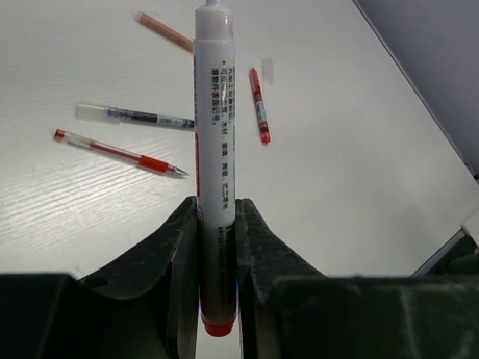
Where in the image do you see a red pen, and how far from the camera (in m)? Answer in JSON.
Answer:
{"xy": [112, 150], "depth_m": 0.406}

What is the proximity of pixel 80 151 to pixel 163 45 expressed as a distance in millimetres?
185

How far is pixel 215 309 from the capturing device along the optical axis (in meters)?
0.12

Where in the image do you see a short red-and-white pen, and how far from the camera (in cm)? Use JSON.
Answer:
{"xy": [258, 106], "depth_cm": 53.0}

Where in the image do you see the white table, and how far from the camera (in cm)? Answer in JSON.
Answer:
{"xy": [3, 10], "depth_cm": 40.9}

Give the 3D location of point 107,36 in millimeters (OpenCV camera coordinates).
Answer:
(-152, -165, 461)

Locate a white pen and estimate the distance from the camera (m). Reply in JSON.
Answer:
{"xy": [215, 112], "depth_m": 0.107}

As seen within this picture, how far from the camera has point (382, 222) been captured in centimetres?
56.4

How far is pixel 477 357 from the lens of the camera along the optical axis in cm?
3.1

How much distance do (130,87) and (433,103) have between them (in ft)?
2.06

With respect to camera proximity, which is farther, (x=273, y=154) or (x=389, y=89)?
(x=389, y=89)

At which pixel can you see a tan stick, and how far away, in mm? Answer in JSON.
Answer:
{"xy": [163, 29], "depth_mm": 504}

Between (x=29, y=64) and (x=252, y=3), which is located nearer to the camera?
(x=29, y=64)

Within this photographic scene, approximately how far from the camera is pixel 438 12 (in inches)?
29.47

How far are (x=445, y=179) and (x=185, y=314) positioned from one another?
27.36 inches

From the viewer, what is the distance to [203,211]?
0.380ft

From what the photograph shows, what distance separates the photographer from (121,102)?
1.428 feet

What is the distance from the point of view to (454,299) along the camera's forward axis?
0.03 m

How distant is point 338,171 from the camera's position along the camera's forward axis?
1.840 feet

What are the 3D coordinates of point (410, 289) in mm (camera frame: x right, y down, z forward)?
(14, 9, 34)

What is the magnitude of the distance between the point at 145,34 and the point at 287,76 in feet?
0.70

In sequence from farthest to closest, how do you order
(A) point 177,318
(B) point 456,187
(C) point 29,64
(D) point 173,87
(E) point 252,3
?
(B) point 456,187 > (E) point 252,3 > (D) point 173,87 > (C) point 29,64 > (A) point 177,318

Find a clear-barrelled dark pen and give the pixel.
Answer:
(133, 117)
